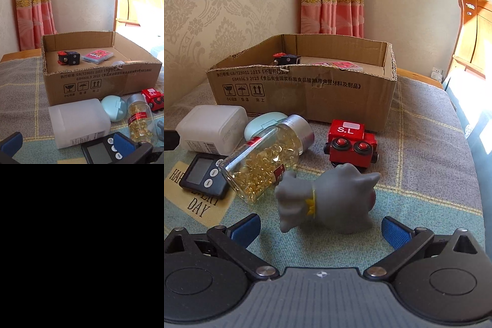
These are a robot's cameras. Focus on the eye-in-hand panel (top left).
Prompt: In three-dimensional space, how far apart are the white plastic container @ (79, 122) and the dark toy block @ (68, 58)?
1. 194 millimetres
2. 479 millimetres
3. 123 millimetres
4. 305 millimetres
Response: 1

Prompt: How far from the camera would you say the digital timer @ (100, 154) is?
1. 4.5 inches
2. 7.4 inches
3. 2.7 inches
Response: 2

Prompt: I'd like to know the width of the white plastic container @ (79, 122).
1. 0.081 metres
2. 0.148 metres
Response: 1

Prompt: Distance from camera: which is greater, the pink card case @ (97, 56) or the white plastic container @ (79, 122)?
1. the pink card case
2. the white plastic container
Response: 1

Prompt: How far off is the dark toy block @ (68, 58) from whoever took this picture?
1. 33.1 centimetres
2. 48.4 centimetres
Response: 1

